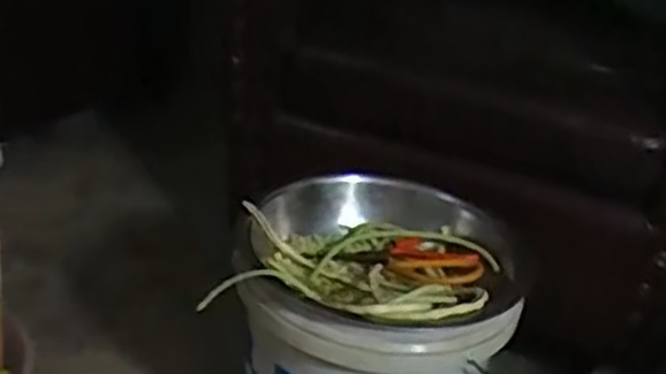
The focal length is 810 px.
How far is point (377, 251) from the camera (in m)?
0.803
